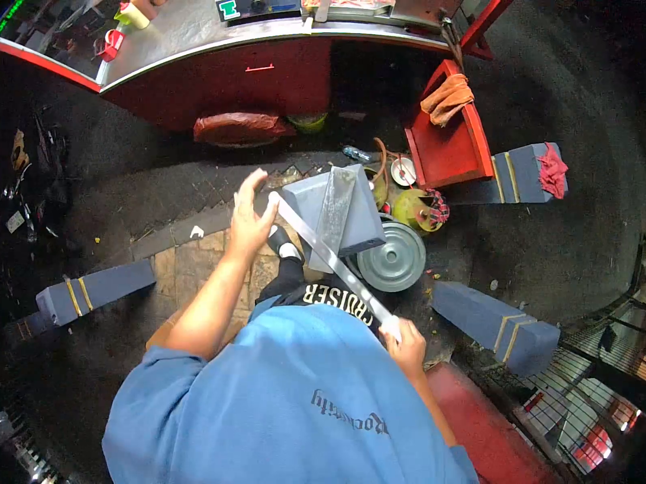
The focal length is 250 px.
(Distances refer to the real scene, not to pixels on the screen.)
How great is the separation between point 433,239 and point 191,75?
207.1 cm

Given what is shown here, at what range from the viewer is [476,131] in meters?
0.65

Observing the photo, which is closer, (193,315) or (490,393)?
(193,315)

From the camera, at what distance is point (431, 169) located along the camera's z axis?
3.548 ft

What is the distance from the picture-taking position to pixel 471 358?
1610 mm

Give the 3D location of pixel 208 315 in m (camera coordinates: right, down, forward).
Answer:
(-0.203, 0.130, 0.396)

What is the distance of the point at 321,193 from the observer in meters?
0.48

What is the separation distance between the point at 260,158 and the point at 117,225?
1406mm

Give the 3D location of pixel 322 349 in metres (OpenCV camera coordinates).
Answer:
(0.001, 0.151, 0.329)

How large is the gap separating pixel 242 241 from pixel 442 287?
1312 millimetres

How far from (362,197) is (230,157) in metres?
1.35

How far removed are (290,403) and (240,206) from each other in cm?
33.2

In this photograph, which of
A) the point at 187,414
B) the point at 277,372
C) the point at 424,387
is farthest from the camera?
the point at 424,387

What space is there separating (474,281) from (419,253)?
0.92m

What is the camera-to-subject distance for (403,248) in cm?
107.7

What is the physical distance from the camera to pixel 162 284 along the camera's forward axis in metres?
1.35

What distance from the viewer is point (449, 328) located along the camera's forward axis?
1.59m

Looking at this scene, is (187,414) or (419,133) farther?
(419,133)

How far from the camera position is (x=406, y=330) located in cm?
48.5

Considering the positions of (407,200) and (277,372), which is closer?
(277,372)

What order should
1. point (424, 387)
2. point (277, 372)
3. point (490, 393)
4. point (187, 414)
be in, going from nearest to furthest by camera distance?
1. point (187, 414)
2. point (277, 372)
3. point (424, 387)
4. point (490, 393)

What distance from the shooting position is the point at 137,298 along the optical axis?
134.5cm

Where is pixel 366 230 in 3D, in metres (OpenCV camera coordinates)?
(0.085, -0.022, 0.487)
